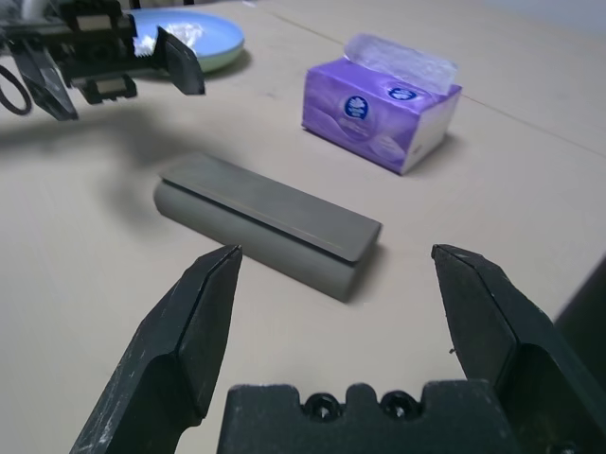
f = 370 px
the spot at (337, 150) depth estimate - 360 millimeters.
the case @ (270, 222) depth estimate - 233 millimeters.
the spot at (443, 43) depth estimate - 680 millimeters.
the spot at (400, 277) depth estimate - 246 millimeters.
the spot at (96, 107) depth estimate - 387 millimeters.
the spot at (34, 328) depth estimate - 196 millimeters.
